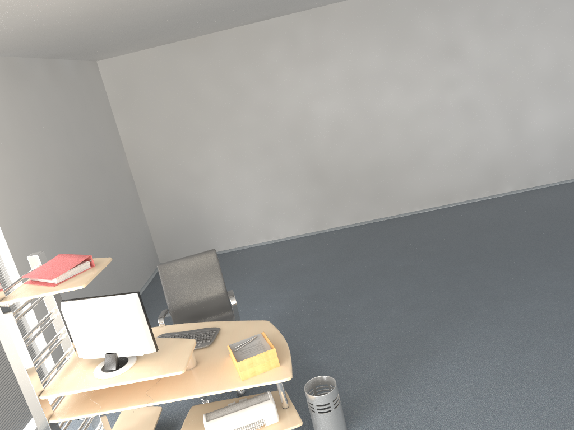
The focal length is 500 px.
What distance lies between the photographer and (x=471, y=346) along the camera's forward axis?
379 cm

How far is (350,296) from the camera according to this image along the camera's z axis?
505 centimetres

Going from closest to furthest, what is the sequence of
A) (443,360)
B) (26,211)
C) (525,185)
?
(443,360), (26,211), (525,185)

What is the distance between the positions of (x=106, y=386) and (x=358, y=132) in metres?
5.00

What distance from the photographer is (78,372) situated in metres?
2.91

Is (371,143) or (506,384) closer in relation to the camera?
(506,384)

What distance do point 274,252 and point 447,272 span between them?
251 centimetres

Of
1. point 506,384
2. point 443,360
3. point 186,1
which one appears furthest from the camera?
point 186,1

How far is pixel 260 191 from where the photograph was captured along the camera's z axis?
7080 mm

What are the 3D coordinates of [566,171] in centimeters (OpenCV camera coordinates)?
(388, -61, 688)

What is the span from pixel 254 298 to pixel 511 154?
13.4 feet

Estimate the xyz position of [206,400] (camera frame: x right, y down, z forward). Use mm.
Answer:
(-618, 1417, 3791)

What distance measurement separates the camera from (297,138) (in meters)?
6.86

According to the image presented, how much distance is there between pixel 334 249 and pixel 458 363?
9.65ft

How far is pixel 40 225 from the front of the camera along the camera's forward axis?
4.58 m

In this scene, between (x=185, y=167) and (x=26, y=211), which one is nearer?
(x=26, y=211)

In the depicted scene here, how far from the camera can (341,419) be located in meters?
3.13

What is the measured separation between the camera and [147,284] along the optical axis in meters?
6.72

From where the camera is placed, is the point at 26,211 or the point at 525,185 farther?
the point at 525,185

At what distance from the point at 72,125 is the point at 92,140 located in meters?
0.43

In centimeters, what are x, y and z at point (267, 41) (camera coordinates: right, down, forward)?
(-25, -227, 652)

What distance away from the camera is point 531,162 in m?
6.86

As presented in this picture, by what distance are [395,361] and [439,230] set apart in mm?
2801
